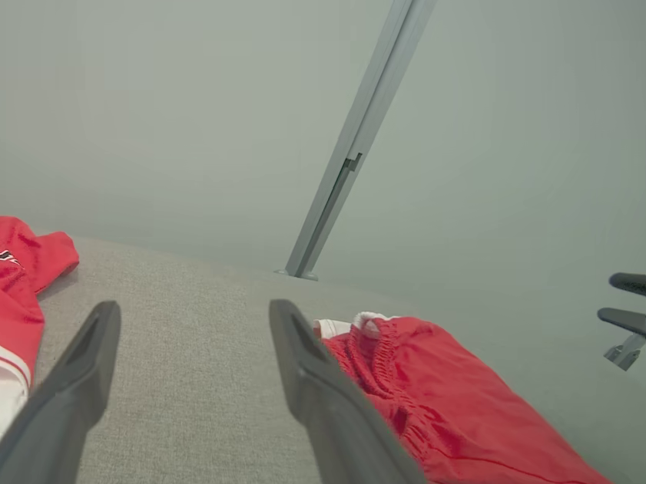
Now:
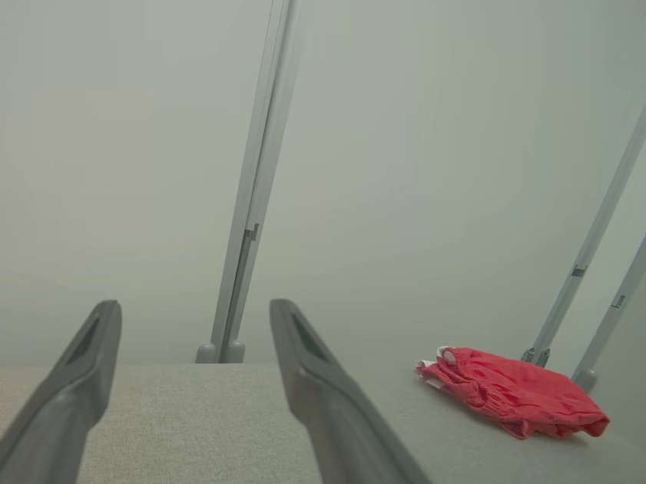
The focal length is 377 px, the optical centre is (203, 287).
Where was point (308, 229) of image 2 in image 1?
[412, 168]
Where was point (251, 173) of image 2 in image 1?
[366, 96]
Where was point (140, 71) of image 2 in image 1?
out of view
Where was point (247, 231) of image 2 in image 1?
[348, 160]
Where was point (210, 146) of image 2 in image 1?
[329, 59]
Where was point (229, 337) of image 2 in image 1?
[304, 267]
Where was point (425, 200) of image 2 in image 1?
[549, 158]
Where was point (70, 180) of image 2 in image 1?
[183, 78]
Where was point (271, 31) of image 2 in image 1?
out of view
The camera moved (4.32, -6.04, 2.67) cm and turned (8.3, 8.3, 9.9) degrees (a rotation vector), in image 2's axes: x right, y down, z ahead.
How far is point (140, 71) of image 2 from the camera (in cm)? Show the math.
In image 1: out of view, so can't triangulate
Estimated depth ≈ 58.1 cm
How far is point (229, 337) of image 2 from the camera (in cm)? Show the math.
In image 1: (304, 267)
Lens distortion: small
Corrected for the turn = (304, 267) rotated by (-8.3, -8.3, -9.9) degrees = (247, 309)
Parallax in y = 309 − 337 = -28 px
Pixels from centre = 309 − 287 = 22 px
Depth = (focal length × move down − pixels from centre × move ahead) ÷ parallax = (377 × (-6.04) − 22 × 2.67) ÷ (-28) = (-2277.08 − 58.74) ÷ (-28) = -2335.82 ÷ (-28) = 83.4 cm
